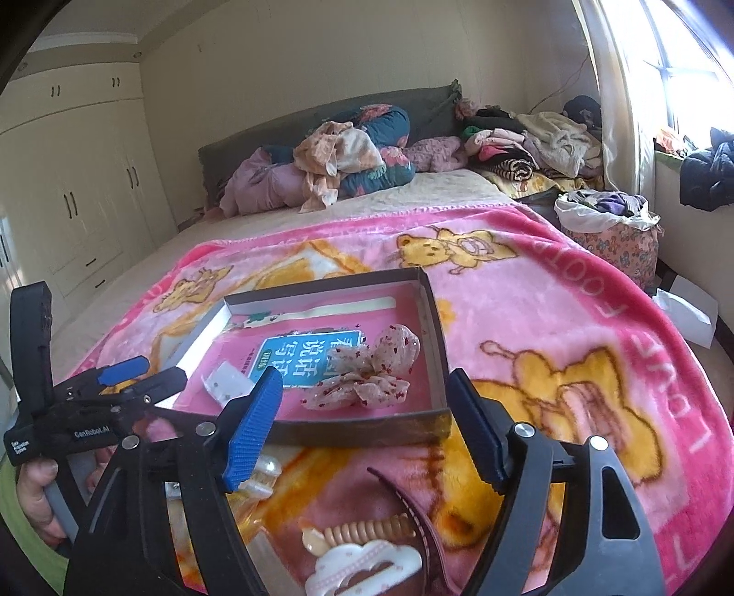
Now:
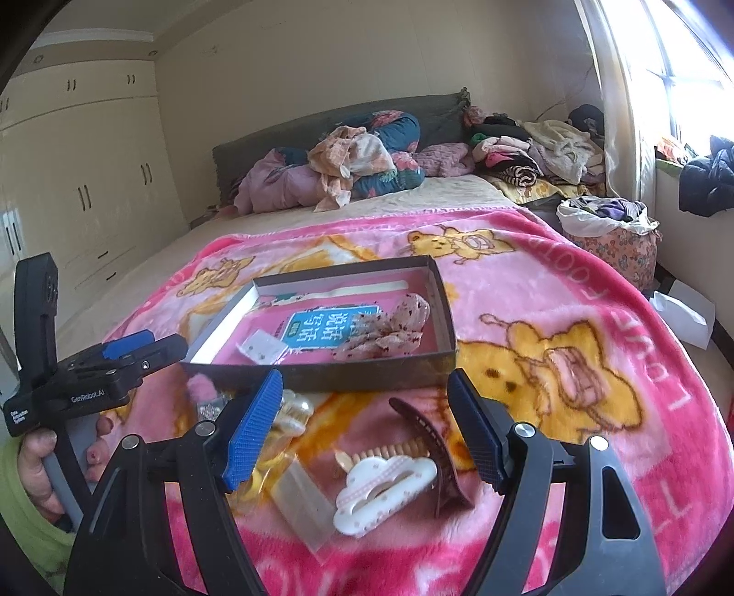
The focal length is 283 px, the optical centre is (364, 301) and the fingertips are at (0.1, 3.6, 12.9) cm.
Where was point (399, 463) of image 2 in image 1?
[378, 550]
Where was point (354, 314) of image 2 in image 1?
[332, 343]
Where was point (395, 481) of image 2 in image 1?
[372, 571]
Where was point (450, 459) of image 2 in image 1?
[438, 544]
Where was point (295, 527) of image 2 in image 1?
out of view
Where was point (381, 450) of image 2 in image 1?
[357, 527]
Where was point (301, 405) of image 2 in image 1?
[266, 466]
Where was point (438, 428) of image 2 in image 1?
[426, 501]
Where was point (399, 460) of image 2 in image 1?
[377, 546]
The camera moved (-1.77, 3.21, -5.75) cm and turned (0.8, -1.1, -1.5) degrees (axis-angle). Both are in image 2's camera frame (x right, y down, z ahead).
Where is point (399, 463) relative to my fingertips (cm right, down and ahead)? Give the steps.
Match in image 1: (378, 550)
Lens distortion: too large to triangulate
Estimated depth ≈ 16.7 cm
Right of the camera ≈ 2.4 cm
Down from the camera ≈ 10.9 cm
From the fingertips = (right, down, depth) - fingertips = (2.4, 10.9, 16.7) - (0.1, 3.6, 12.9) = (2.3, 7.3, 3.8) cm
Between the fingers? no
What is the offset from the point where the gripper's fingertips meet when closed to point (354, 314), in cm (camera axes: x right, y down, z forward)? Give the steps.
Match in image 1: (332, 343)
Lens distortion: small
Without the rotation = (332, 343) rotated by (-0.8, 1.1, 1.5) degrees = (336, 346)
Disparity in y = 346 - 314 = 32 px
Pixels from centre = 346 - 301 = 45 px
Depth = (focal length · move down - pixels from centre · move ahead) / disparity = (283 · 3.21 - 45 · (-5.75)) / 32 = (908.43 - (-258.75)) / 32 = 1167.18 / 32 = 36.5 cm
Right of the camera = (x - centre x) · depth / focal length = (354 - 364) · 36.5 / 283 = -1.3 cm
Down from the camera = (y - centre y) · depth / focal length = (314 - 301) · 36.5 / 283 = 1.7 cm
From the fingertips = (right, down, depth) - fingertips = (-1.3, 1.7, 36.5) - (0.1, 3.6, 12.9) = (-1.4, -1.9, 23.6) cm
Between the fingers? no
